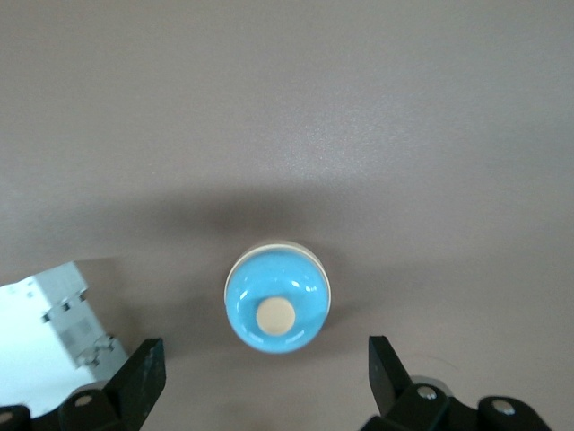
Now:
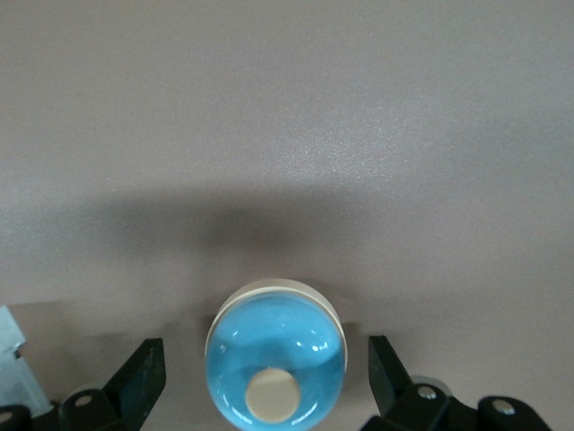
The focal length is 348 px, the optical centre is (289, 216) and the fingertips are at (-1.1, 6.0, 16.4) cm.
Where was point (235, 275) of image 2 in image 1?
[247, 238]
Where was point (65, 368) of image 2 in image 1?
[118, 308]
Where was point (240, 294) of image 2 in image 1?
[250, 251]
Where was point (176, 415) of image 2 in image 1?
[206, 342]
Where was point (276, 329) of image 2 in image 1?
[278, 274]
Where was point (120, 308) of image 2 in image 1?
[159, 262]
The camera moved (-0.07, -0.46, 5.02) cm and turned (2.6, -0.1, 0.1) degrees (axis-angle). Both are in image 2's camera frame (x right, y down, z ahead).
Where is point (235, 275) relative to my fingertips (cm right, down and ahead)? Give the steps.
Same point in image 1: (247, 238)
Lens distortion: small
Corrected for the turn = (247, 238) rotated by (-2.6, 0.1, -0.1) degrees = (248, 254)
Shift in y = 254 - 275 = -21 px
Pixels from centre = 254 - 216 = 38 px
Depth = (focal length * move down - pixels from centre * move ahead) / shift = (348 * (-0.46) - 38 * 5.02) / (-21) = (-160.08 - 190.76) / (-21) = -350.84 / (-21) = 16.7 cm
Right of the camera = (x - centre x) * depth / focal length = (235 - 289) * 16.7 / 348 = -2.6 cm
Down from the camera = (y - centre y) * depth / focal length = (275 - 216) * 16.7 / 348 = 2.8 cm
From the fingertips = (right, down, depth) - fingertips = (-2.6, 2.8, 16.7) - (-1.1, 6.0, 16.4) = (-1.5, -3.2, 0.3) cm
Would closing now pinch that exact spot? no
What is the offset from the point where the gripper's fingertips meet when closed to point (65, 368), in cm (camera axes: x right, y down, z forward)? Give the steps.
Same point in image 1: (118, 308)
Lens distortion: small
Corrected for the turn = (118, 308) rotated by (-2.6, 0.1, -0.1) degrees = (117, 325)
Shift in x = 117 - 65 = 52 px
Pixels from centre = 117 - 289 = -172 px
Depth = (focal length * move right - pixels from centre * move ahead) / shift = (348 * (-0.07) - (-172) * 5.02) / 52 = (-24.36 - (-863.44)) / 52 = 839.08 / 52 = 16.1 cm
Right of the camera ~ -10.5 cm
Down from the camera ~ 7.1 cm
From the fingertips = (right, down, depth) - fingertips = (-10.5, 7.1, 16.1) - (-1.1, 6.0, 16.4) = (-9.4, 1.1, -0.3) cm
Would closing now pinch that exact spot? no
